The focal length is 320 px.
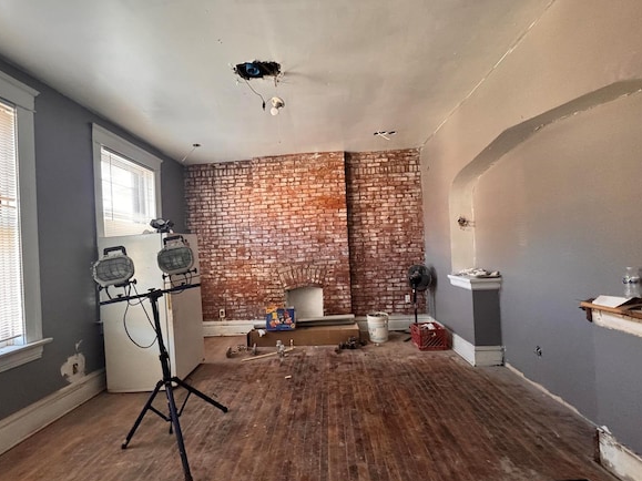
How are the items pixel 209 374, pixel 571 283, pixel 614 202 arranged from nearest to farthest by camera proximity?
pixel 614 202, pixel 571 283, pixel 209 374

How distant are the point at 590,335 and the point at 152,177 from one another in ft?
16.6

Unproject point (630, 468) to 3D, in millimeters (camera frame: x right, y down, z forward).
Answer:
(1635, 1209, 1730)

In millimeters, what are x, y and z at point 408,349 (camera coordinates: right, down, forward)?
(1163, 1463, 4311)

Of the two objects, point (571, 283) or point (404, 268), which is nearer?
point (571, 283)

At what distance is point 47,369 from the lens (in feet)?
8.47

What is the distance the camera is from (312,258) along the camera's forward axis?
535 centimetres

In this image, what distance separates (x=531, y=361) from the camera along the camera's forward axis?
9.82 ft

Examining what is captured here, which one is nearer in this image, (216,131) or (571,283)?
(571,283)

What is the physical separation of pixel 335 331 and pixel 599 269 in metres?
3.22

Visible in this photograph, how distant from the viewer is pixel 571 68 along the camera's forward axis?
6.72 feet

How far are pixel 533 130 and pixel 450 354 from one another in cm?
267

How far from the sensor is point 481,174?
3.80 meters

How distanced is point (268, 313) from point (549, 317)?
3397 mm

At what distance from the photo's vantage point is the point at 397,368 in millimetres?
3610

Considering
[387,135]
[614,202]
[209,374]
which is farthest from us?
[387,135]

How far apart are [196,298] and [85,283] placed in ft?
3.73

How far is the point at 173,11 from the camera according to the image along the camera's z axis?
6.61ft

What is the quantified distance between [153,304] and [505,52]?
3.31 metres

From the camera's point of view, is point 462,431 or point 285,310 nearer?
point 462,431

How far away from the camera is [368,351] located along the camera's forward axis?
429 cm

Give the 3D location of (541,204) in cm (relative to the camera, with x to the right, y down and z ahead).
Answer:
(181, -29, 273)

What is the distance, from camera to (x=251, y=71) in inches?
106
